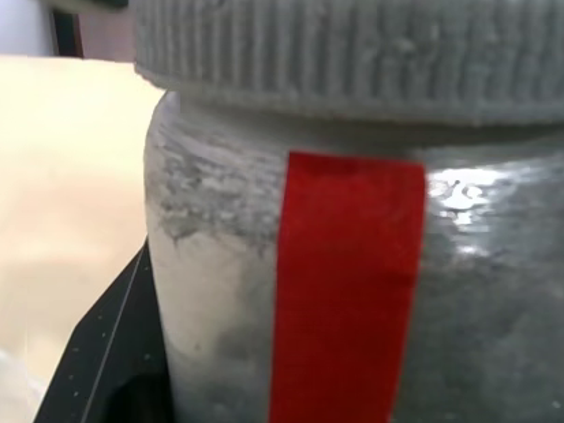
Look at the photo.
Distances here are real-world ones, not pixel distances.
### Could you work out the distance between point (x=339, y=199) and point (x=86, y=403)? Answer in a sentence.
I'd say 34 mm.

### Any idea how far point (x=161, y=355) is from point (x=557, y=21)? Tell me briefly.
Straight line: 55 mm.

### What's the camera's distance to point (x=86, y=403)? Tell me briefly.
Somewhere near 58 mm.

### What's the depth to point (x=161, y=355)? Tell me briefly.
Looks like 63 mm.

